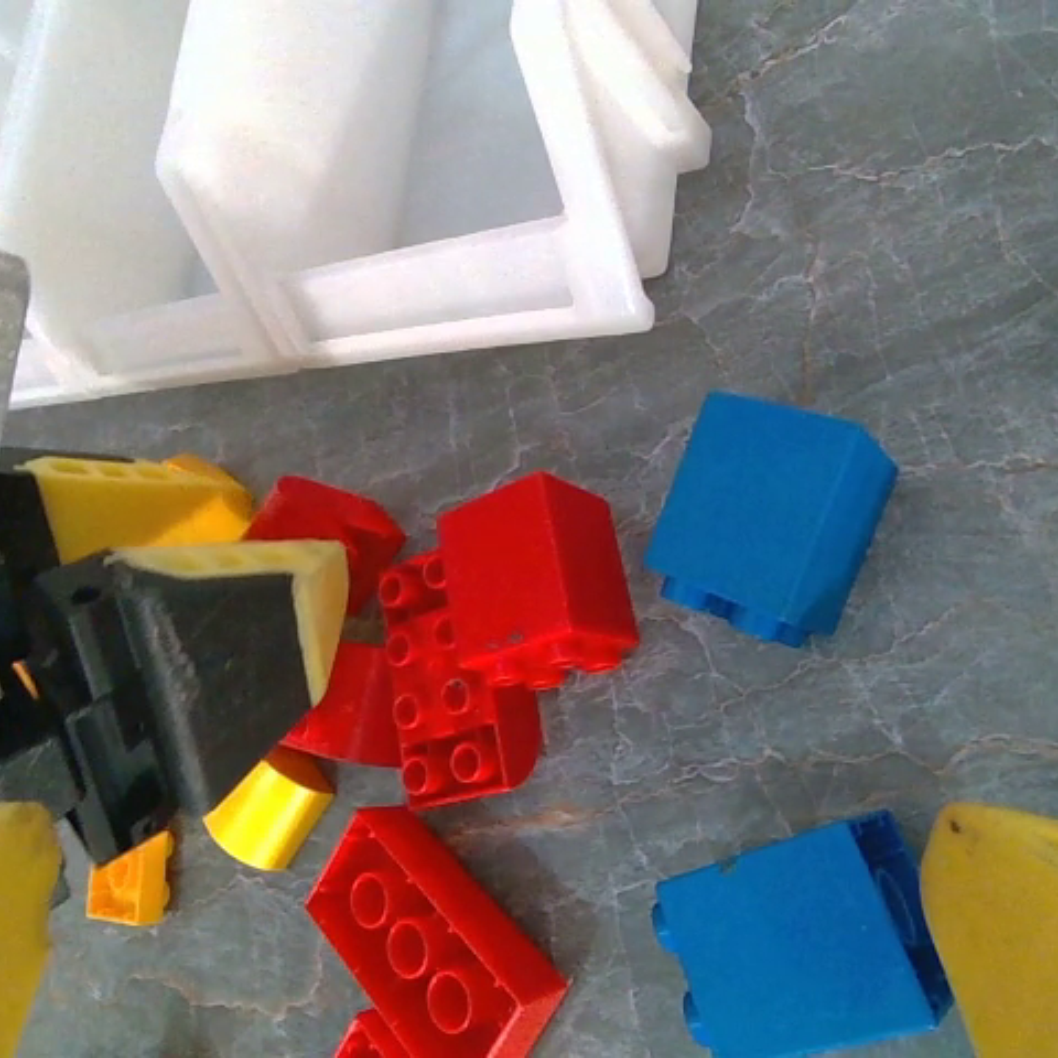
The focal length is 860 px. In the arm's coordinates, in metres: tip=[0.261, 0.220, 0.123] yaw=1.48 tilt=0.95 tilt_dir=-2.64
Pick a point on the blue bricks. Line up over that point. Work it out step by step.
Blue bricks: at (768, 519)
Spot straight below the gripper: (821, 812)
Offset right in the image ≈ 0.006 m (as if seen from straight overhead; perspective puts the point's pixel left of the landing spot)
Offset up in the image ≈ 0.053 m
Image right, in the arm's axes = (cos(yaw), sin(yaw)) = (cos(1.48), sin(1.48)) = (0.091, 0.996)
Image up, in the arm's axes = (-sin(yaw), cos(yaw)) = (-0.996, 0.091)
Move = offset right × image right + offset up × image up = 0.006 × (0.091, 0.996) + 0.053 × (-0.996, 0.091) = (-0.052, 0.011) m
Goal = tip + move = (0.261, 0.220) + (-0.052, 0.011) = (0.209, 0.231) m
Distance to move = √((-0.052)² + 0.011²) = 0.053 m
Already lined up (within 0.02 m)? 0.053 ≥ 0.02, so no
